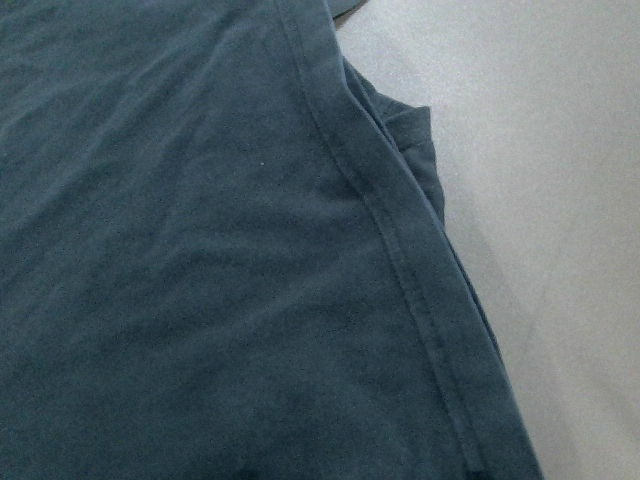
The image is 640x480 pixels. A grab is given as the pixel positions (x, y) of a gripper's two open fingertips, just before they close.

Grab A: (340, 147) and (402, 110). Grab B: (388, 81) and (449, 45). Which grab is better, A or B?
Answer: A

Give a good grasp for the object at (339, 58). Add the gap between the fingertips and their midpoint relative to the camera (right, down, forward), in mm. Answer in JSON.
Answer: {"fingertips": [[341, 141], [399, 112]], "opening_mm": 27, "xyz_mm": [20, -46, 192]}

